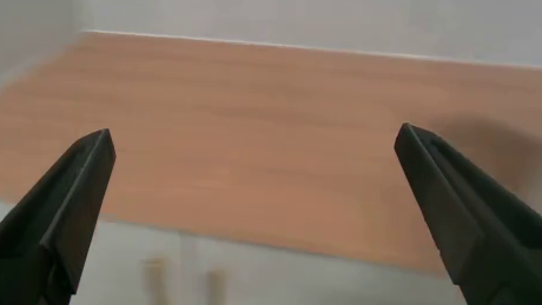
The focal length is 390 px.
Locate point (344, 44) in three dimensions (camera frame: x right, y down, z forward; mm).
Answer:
(166, -249, 906)

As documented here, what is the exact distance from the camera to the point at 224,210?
1.434 ft

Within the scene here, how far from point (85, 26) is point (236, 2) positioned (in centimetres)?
37.0

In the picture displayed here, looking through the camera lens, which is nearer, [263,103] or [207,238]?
[207,238]

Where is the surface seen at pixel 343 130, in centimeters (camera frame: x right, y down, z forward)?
(10.9, -3.5, 60.9)

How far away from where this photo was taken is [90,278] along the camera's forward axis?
0.480 m

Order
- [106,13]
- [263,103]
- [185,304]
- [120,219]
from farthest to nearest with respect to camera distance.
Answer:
[106,13] > [263,103] > [185,304] > [120,219]

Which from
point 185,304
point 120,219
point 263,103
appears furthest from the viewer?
point 263,103

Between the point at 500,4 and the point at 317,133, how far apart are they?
0.564 metres

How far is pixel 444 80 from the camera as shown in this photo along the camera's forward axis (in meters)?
0.813

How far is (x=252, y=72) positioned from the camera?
76.7 cm

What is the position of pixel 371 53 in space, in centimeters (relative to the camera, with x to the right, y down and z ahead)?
(22.8, -22.8, 91.5)

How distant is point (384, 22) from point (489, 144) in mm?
394

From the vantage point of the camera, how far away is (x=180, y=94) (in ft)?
2.163

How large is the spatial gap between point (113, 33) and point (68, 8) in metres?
0.116

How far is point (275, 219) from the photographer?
17.08 inches

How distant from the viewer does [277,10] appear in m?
0.860

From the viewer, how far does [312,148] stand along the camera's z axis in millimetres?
557

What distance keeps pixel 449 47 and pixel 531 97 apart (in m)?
0.205

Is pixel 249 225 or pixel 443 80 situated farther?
pixel 443 80

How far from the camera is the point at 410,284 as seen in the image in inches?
18.16

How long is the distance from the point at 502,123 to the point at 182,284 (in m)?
0.574
